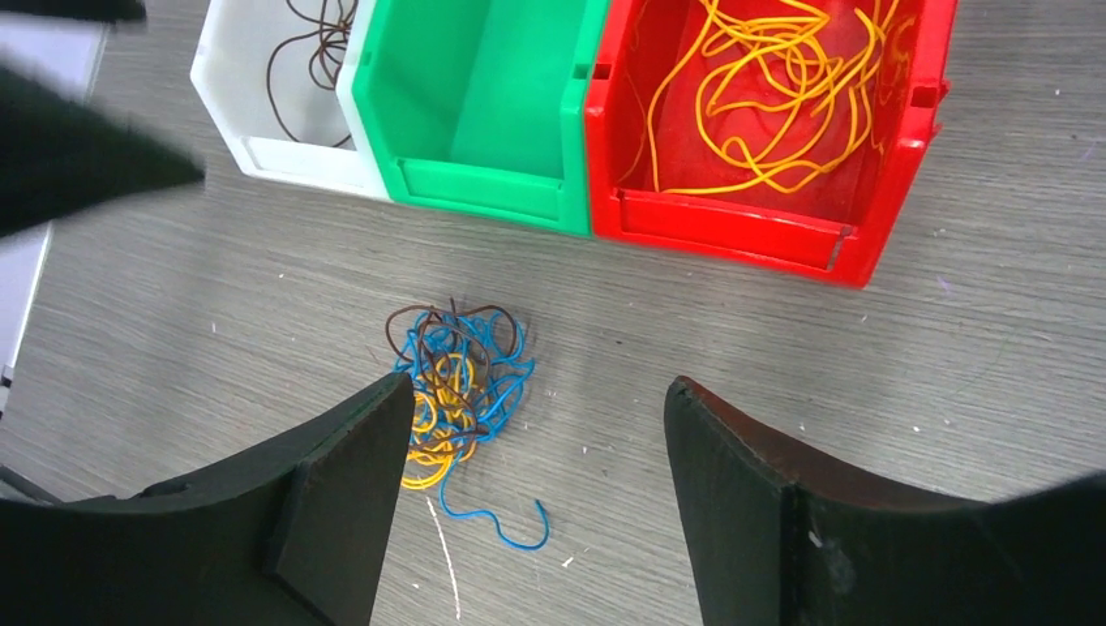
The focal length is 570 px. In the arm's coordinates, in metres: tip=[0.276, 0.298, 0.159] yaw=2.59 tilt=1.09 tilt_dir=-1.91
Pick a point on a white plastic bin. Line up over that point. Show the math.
White plastic bin: pixel (232, 71)
Going straight down, the gripper lands at: (649, 402)
Offset right in the image ≈ -0.224 m
Offset up in the image ≈ 0.194 m
Image right, in the arm's axes = (cos(yaw), sin(yaw)) = (cos(2.59), sin(2.59)) = (-0.852, 0.524)
Image up, in the arm's axes = (-sin(yaw), cos(yaw)) = (-0.524, -0.852)
Move = offset right * image right + offset up * image up = -0.224 * (-0.852, 0.524) + 0.194 * (-0.524, -0.852) = (0.089, -0.283) m
New position = tip + move = (0.276, 0.298) + (0.089, -0.283) = (0.365, 0.015) m
Length of the move = sqrt(0.089^2 + (-0.283)^2) = 0.297 m
Lined up already (within 0.02 m)? 0.297 >= 0.02, so no
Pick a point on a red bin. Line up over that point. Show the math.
Red bin: pixel (811, 231)
Going straight down, the gripper lands at: (649, 402)
Offset right in the image ≈ 0.076 m
Offset up in the image ≈ 0.065 m
Image right, in the arm's axes = (cos(yaw), sin(yaw)) = (cos(2.59), sin(2.59)) = (-0.852, 0.524)
Image up, in the arm's axes = (-sin(yaw), cos(yaw)) = (-0.524, -0.852)
Move = offset right * image right + offset up * image up = 0.076 * (-0.852, 0.524) + 0.065 * (-0.524, -0.852) = (-0.099, -0.016) m
New position = tip + move = (0.276, 0.298) + (-0.099, -0.016) = (0.177, 0.282) m
Length of the move = sqrt((-0.099)^2 + (-0.016)^2) = 0.100 m
Lined up already (within 0.02 m)? 0.100 >= 0.02, so no
